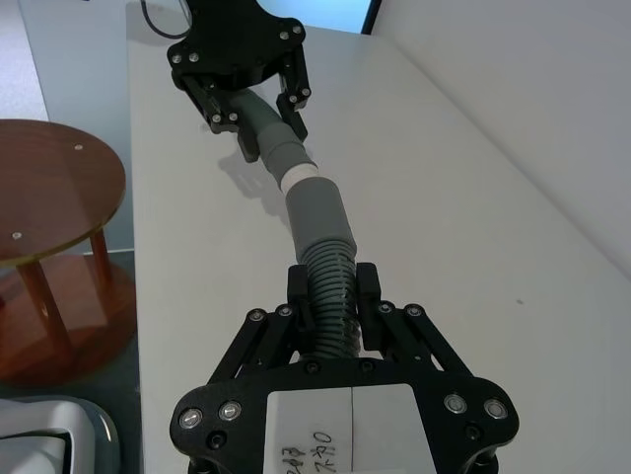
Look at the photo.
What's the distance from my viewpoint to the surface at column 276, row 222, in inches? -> Estimated at 14.0 in.
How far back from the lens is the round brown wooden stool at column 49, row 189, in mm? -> Somewhere near 676 mm.
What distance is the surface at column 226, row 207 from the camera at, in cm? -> The depth is 36.0 cm.
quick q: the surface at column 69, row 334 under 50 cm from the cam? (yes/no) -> no
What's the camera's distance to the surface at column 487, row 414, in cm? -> It's 10.4 cm away.
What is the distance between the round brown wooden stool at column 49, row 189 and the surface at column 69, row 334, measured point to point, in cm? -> approx 50.3 cm
